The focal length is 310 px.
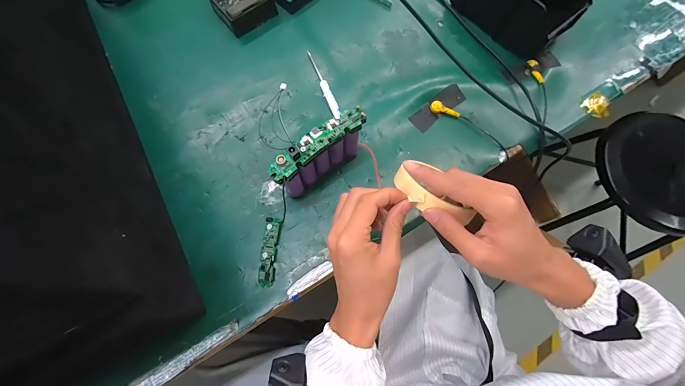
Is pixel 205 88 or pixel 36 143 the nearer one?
pixel 36 143

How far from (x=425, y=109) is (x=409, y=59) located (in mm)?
89

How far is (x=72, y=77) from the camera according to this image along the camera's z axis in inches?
12.32

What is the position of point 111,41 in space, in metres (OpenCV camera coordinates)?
(-0.372, -0.244, 0.491)

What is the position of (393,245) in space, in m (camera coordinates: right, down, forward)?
(0.046, 0.048, 0.277)

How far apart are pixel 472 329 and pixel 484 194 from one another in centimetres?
31.8

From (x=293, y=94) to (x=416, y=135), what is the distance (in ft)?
0.596

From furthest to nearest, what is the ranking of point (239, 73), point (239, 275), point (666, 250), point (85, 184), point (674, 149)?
point (666, 250) > point (674, 149) > point (239, 73) > point (239, 275) > point (85, 184)

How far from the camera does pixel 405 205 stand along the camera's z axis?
0.281 meters

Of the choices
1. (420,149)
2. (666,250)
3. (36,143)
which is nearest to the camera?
(36,143)

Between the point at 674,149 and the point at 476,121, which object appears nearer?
the point at 476,121

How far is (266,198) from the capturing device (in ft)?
1.262

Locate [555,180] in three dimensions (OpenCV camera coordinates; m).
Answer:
(0.809, -0.048, 1.159)

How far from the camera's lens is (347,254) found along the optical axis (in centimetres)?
25.8

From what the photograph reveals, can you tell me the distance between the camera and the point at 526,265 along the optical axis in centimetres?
25.5

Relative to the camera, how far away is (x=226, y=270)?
360 millimetres

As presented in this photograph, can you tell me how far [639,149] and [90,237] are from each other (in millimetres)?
1047

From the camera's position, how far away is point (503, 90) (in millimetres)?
423

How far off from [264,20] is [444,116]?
31.0 centimetres

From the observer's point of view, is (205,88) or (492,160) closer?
(492,160)

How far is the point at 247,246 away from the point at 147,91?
0.922ft

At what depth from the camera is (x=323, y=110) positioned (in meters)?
0.420

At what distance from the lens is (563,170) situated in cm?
112.5
